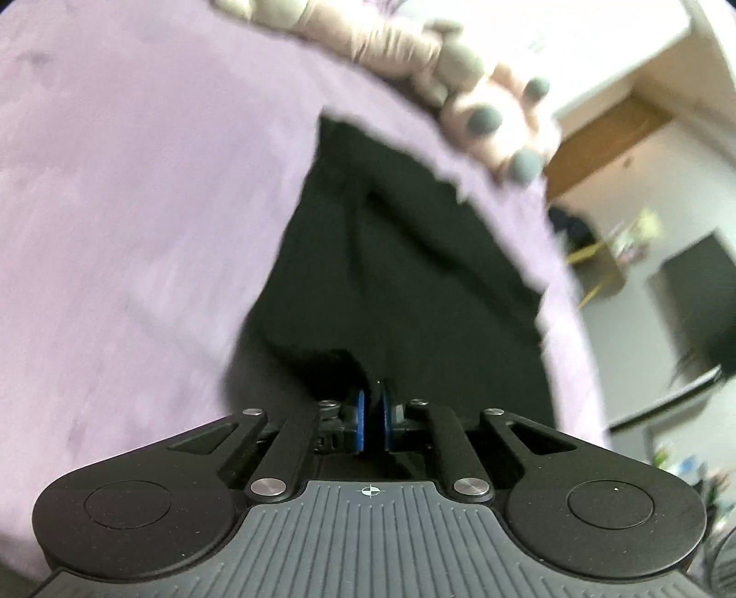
**What is the distance between the spot at pixel <169, 43> and the spot at pixel <340, 204>, measured point to point, in metres?**
0.310m

**I'd like the distance from the camera to the spot at pixel <288, 91>. [metres]**
0.385m

**The spot at pixel <258, 349> vs the spot at pixel <607, 188>: is the first one nearer the camera?**
Yep

**How far away does the spot at pixel <340, 204> sit from the point where this was shot, in metres?**
0.318m

**Roughly how much farther back than the spot at pixel <169, 43> is the spot at pixel <544, 280>, in metres?**
0.437m

**At what distance from the camera does the spot at pixel <492, 168> appear, in metres?**
0.785m

